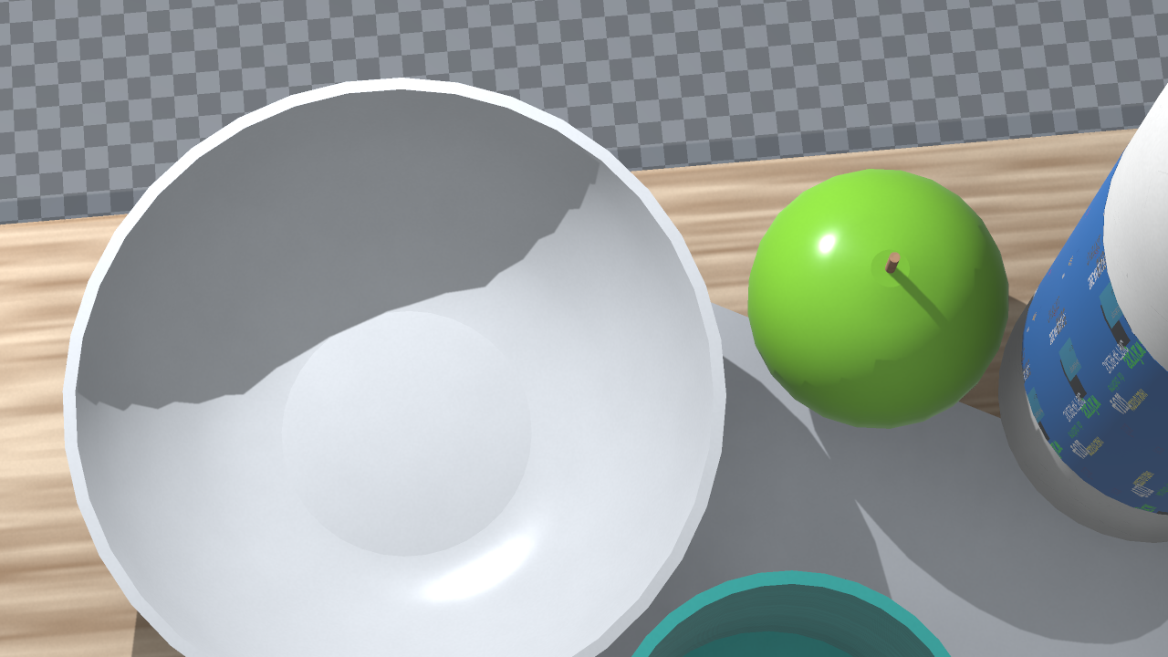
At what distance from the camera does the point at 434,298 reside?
0.72 metres

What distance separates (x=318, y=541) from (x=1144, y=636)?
0.684 ft

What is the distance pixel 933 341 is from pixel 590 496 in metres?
0.10

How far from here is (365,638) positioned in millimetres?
689

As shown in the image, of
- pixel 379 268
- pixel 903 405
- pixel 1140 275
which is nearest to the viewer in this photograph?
pixel 1140 275

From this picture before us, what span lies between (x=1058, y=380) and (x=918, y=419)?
5.4 centimetres

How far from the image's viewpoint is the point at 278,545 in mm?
703

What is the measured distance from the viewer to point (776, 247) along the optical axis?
2.230 ft

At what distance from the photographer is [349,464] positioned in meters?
0.71

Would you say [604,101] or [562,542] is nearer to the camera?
[562,542]

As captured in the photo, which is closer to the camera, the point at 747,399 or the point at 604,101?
the point at 747,399

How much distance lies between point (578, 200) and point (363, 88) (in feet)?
0.20

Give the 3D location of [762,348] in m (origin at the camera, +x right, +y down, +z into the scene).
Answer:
(0.044, 0.005, 0.687)

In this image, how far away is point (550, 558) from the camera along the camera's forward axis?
697 mm

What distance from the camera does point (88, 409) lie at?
0.67m

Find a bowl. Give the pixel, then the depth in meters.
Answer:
(394, 384), 0.714 meters

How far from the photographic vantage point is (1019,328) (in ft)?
2.27

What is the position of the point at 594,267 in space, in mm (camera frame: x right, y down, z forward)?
(3, -15, 703)
